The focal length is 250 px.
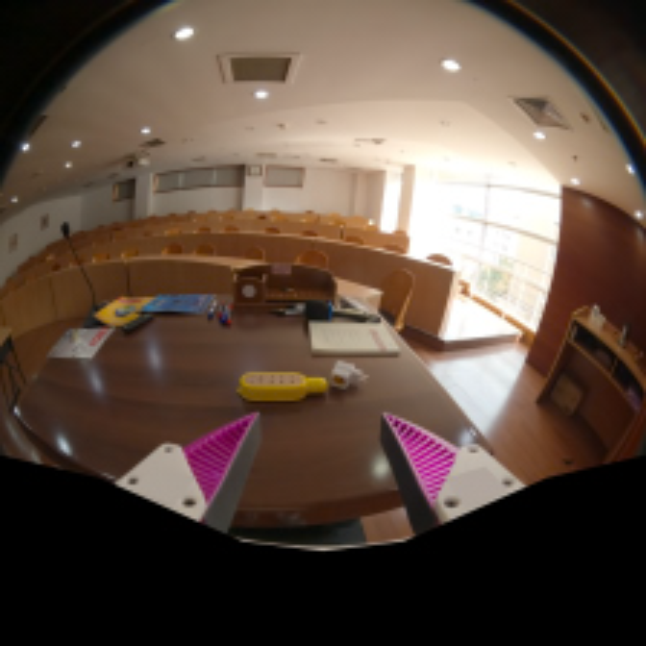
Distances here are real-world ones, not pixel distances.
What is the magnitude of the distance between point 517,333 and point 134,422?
173.62 inches

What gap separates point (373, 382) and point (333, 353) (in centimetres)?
15.0

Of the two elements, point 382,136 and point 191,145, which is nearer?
point 382,136

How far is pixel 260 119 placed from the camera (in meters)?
2.297

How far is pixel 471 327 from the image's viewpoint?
3137mm

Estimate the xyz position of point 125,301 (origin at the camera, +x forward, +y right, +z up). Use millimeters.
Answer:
(856, -877, 92)

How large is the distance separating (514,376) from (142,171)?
879.7cm

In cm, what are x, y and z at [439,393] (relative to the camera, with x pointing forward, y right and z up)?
(55.1, 28.3, -17.4)

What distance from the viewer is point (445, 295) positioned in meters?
2.542

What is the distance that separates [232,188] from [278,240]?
4614 mm

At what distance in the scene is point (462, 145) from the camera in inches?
89.30

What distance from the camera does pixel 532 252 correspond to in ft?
9.812

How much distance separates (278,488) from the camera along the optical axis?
1.034 ft

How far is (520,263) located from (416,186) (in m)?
3.078

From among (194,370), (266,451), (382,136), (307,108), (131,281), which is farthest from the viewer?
(382,136)

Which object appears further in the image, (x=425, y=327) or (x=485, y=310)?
(x=485, y=310)

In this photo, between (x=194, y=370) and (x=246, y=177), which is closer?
(x=194, y=370)

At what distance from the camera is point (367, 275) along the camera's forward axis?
2956 millimetres

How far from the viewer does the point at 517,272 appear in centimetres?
339.5

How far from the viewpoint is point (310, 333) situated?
778 millimetres

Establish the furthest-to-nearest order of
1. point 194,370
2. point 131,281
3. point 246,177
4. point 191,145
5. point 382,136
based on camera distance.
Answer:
point 246,177, point 191,145, point 382,136, point 131,281, point 194,370

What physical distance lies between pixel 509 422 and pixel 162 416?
243.3 centimetres

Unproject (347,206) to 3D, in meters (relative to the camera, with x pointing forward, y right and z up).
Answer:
(6.994, 0.723, 3.469)
